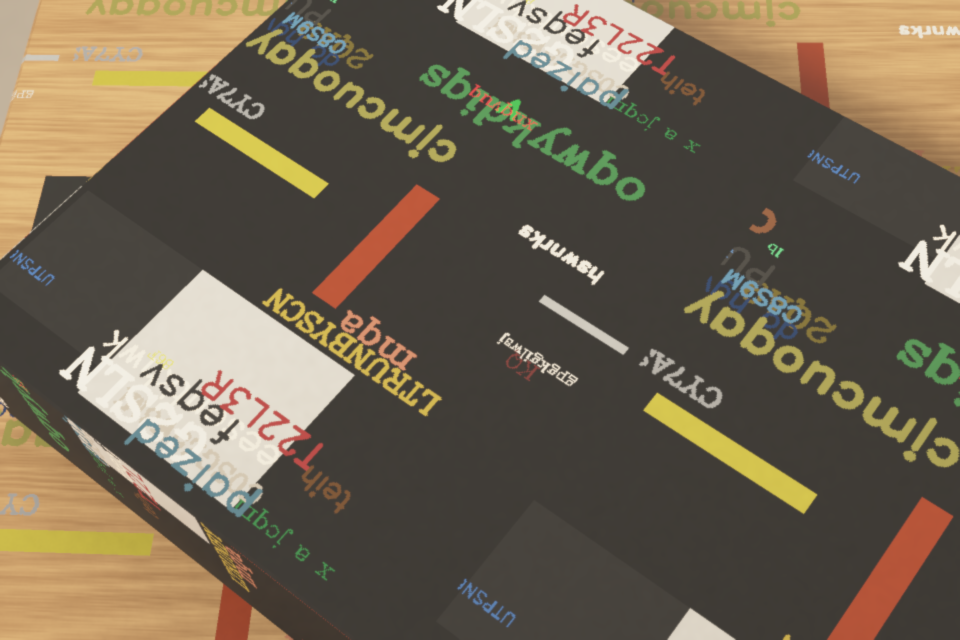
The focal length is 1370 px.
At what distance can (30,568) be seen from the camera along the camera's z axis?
38.0 centimetres

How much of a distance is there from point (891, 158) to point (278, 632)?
208 mm

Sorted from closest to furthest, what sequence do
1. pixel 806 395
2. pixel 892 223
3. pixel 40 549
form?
1. pixel 806 395
2. pixel 892 223
3. pixel 40 549

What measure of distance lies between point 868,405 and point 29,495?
0.762 feet

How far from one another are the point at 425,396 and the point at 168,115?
0.117m

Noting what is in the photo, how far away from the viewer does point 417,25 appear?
40.0 centimetres

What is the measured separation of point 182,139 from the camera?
382mm

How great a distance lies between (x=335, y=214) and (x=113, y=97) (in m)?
0.139

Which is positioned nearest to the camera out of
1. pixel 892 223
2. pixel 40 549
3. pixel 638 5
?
pixel 892 223

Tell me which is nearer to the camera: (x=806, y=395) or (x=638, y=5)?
(x=806, y=395)

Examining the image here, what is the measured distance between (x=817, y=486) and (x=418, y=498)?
0.094 meters

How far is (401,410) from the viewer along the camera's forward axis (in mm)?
336

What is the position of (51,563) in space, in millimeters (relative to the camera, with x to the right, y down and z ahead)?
(-119, 68, 381)

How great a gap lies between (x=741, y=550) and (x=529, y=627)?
0.170 ft

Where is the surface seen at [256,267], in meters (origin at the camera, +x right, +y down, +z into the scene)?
(-0.058, -0.014, 0.359)

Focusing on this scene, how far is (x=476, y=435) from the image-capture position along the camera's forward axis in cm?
33.2

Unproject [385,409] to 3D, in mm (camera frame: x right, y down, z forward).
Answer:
(-23, 22, 336)

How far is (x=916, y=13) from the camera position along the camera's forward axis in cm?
47.0

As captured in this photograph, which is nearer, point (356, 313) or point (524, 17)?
point (356, 313)

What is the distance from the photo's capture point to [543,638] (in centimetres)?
30.5

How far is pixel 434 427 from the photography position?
0.333 m

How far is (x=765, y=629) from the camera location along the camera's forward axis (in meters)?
0.304
